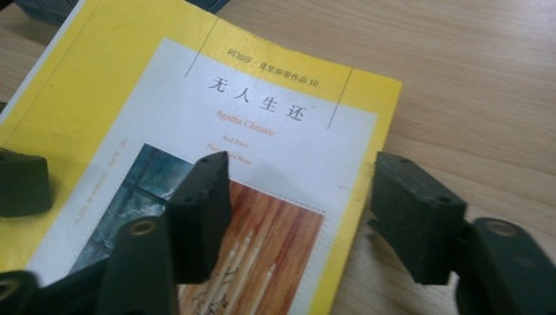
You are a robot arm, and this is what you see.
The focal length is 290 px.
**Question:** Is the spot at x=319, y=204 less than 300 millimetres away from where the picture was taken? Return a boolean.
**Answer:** True

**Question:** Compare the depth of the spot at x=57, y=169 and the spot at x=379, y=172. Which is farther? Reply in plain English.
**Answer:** I'd go with the spot at x=57, y=169.

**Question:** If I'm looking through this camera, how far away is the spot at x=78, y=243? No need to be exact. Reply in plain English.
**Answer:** Depth: 114 millimetres.

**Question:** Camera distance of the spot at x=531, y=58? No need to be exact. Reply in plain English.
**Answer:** Close to 137 millimetres.

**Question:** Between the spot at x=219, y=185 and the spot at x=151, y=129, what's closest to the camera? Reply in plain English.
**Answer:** Should be the spot at x=219, y=185.

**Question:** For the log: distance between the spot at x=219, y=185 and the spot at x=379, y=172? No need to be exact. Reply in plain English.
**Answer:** approx 49 millimetres

